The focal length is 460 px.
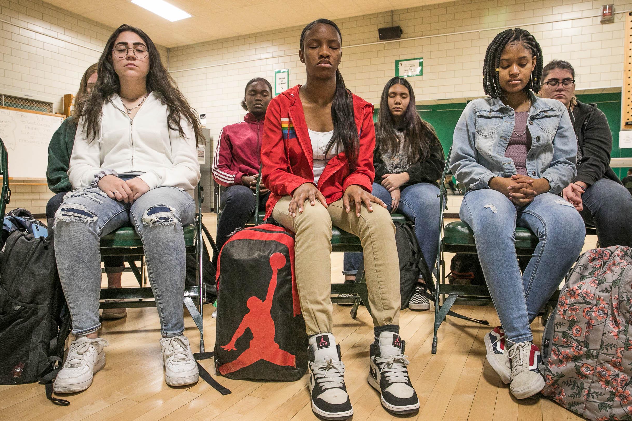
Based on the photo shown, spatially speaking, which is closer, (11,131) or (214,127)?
(11,131)

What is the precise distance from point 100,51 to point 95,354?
28.3 ft

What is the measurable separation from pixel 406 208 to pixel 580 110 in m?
1.06

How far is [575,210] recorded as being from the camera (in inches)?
66.4

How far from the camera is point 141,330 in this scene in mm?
2178

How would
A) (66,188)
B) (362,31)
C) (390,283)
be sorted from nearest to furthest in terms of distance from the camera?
(390,283) → (66,188) → (362,31)

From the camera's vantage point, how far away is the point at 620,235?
6.64ft

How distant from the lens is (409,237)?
242 cm

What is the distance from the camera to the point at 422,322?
2289mm

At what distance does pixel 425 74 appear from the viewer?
791 cm

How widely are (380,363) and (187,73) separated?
32.2 feet

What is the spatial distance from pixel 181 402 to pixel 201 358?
354 millimetres

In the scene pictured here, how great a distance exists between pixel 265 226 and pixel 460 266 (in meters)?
1.26

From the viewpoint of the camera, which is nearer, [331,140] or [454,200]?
[331,140]

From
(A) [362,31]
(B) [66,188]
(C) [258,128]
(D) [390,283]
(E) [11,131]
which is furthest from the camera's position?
(A) [362,31]

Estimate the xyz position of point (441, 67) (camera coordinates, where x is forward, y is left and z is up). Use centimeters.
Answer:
(779, -214, 244)

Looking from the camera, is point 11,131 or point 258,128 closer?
point 258,128

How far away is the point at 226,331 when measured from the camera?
158cm

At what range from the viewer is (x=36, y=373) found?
1.53m

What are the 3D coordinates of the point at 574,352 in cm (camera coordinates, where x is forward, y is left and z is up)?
(132, -75, -41)

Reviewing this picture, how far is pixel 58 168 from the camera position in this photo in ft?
7.66

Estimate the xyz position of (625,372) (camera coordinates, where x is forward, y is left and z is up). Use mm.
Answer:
(1245, -838, -438)

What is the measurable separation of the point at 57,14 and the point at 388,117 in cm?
756
